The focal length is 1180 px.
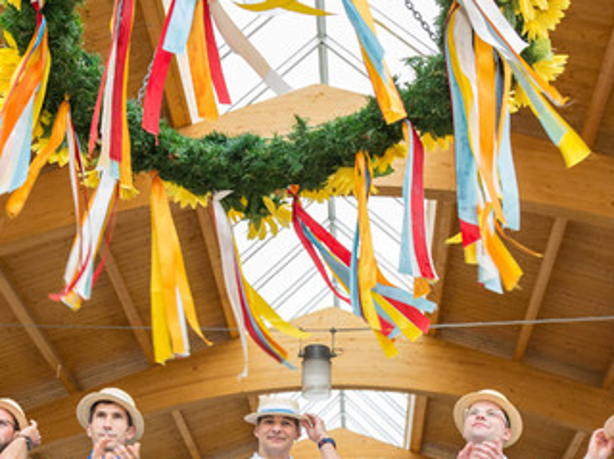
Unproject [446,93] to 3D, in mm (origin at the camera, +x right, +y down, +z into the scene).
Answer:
(479, -466, 4103)

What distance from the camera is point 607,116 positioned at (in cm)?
886

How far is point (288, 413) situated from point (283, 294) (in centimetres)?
982

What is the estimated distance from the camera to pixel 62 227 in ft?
31.0

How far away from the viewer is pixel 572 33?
26.8 ft

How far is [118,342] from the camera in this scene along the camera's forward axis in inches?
519

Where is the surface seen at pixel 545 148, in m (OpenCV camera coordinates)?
(1.83, -0.61, 9.11)

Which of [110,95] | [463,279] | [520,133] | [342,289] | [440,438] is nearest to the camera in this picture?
[110,95]

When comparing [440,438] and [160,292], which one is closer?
[160,292]

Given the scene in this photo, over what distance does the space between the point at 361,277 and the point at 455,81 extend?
86cm

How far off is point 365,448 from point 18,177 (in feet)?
45.8

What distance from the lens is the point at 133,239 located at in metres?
11.1

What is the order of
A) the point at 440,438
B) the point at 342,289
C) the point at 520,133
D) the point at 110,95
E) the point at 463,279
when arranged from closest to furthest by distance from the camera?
the point at 110,95 < the point at 342,289 < the point at 520,133 < the point at 463,279 < the point at 440,438

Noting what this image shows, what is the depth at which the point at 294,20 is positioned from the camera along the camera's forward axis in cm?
1001

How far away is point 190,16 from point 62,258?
24.1ft

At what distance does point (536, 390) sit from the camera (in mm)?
12803

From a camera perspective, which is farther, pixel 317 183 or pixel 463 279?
pixel 463 279

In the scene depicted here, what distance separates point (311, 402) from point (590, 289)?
303cm

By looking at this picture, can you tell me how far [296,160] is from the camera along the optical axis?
4.31 metres

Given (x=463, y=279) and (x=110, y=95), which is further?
(x=463, y=279)

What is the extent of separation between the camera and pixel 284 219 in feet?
14.7

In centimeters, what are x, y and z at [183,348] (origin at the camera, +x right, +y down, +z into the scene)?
(-42, 41, 403)

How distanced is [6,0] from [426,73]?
144 centimetres
